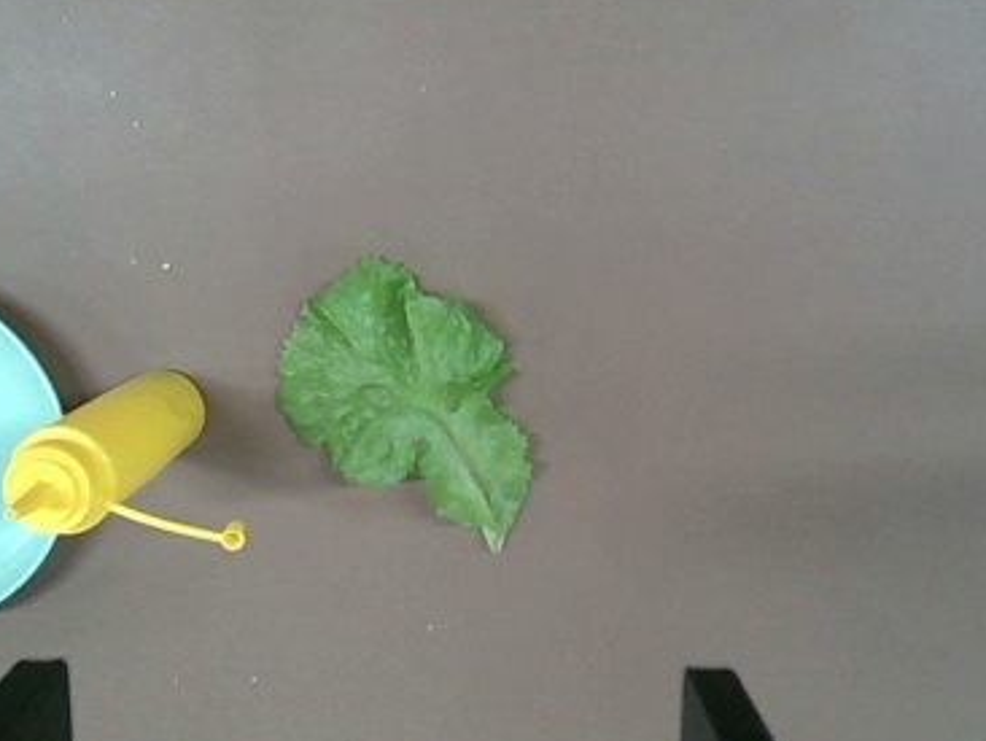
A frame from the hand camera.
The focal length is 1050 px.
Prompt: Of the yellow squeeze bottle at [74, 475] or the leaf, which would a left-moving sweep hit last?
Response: the yellow squeeze bottle

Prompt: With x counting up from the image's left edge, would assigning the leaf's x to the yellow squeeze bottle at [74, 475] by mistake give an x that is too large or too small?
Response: too large

